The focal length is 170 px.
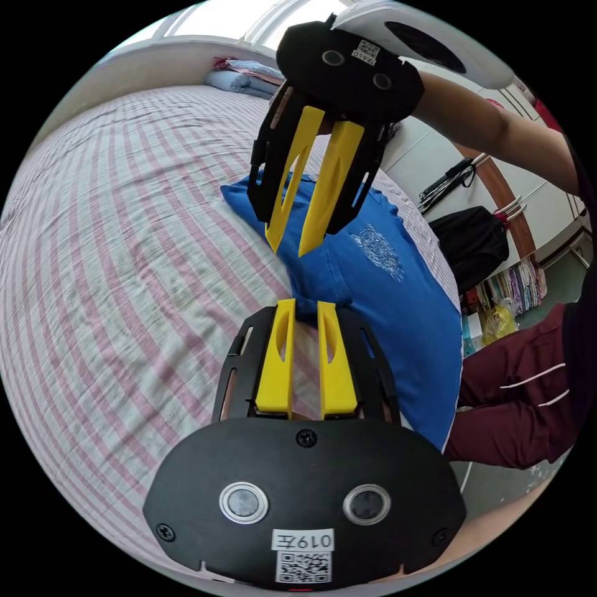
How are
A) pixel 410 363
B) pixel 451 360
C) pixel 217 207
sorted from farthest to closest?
1. pixel 451 360
2. pixel 410 363
3. pixel 217 207

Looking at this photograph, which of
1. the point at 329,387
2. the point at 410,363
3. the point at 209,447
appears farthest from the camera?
the point at 410,363

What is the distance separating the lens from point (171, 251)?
0.548 ft

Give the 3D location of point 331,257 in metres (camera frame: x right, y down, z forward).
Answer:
(0.049, -0.072, 0.272)

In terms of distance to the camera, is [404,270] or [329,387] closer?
[329,387]

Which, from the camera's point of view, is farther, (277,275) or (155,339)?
(277,275)

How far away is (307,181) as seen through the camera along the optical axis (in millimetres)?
341

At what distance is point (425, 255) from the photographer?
608mm

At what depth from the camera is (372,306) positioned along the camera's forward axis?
0.278m

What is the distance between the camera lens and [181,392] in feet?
0.414

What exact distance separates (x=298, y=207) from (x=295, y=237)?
7.6 centimetres

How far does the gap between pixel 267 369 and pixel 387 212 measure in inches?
25.96

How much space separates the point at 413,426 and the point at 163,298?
0.436 meters

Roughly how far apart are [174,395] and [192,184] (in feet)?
0.964

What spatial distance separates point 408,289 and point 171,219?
0.483m

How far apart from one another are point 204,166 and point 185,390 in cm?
34.8

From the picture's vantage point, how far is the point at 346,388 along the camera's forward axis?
0.223 feet

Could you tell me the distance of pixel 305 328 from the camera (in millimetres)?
217

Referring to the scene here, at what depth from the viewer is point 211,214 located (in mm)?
210

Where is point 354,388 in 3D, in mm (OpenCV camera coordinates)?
(23, 37, 68)

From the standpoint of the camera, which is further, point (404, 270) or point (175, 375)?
point (404, 270)

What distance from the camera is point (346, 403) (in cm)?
6.2

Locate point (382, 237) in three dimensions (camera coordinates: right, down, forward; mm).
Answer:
(213, -170, 415)
